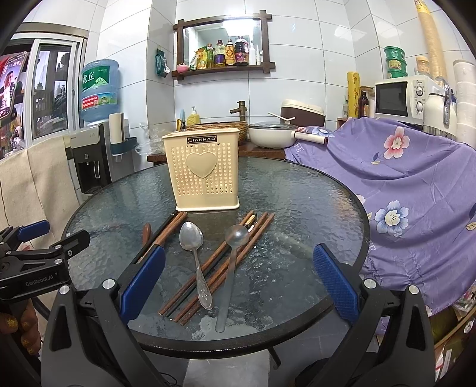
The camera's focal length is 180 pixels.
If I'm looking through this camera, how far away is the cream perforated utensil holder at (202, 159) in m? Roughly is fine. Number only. 0.33
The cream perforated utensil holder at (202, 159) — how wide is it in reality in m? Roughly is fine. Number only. 0.13
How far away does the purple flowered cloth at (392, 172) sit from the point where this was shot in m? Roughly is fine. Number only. 0.52
